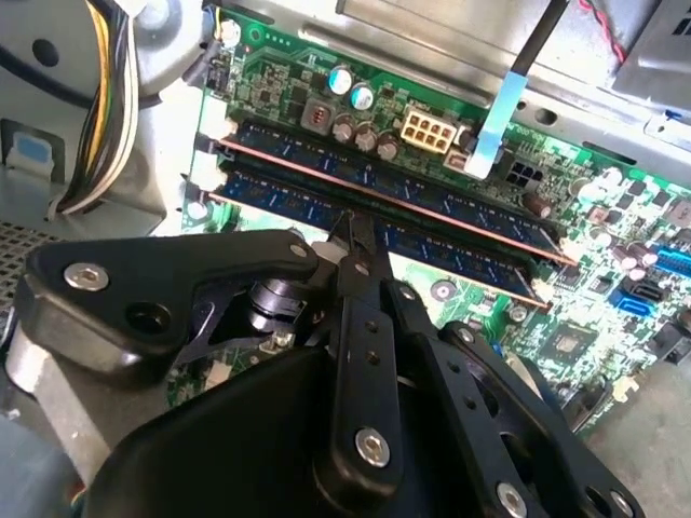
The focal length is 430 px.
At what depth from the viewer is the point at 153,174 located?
18.9cm

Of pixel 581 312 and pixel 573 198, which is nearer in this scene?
pixel 573 198

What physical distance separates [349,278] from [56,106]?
154 mm

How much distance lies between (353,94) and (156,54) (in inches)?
3.21

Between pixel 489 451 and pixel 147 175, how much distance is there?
0.177 metres

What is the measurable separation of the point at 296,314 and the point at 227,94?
0.099 metres

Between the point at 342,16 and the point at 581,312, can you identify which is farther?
the point at 581,312

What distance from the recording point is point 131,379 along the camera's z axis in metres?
0.065

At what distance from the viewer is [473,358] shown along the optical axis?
10.8cm

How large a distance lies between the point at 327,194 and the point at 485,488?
128 mm

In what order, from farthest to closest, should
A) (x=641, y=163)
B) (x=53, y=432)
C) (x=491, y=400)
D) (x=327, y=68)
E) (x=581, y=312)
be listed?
(x=581, y=312) > (x=641, y=163) > (x=327, y=68) > (x=491, y=400) > (x=53, y=432)

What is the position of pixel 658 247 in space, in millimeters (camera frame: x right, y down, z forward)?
(136, -5, 183)

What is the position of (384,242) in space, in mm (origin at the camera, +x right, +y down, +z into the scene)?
(14, -6, 149)

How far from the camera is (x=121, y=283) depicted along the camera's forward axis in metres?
0.071

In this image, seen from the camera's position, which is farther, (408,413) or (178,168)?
(178,168)

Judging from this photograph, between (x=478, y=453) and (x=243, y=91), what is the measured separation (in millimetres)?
146

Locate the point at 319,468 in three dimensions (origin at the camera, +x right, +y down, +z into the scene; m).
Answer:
(-0.004, 0.031, 0.062)

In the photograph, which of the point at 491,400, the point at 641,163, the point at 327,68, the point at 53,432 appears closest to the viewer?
the point at 53,432

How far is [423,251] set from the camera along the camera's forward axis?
169mm

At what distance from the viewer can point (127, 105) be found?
16.7 cm

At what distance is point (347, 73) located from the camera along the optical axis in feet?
0.491

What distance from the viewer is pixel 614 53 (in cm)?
16.2

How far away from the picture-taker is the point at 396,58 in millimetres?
163
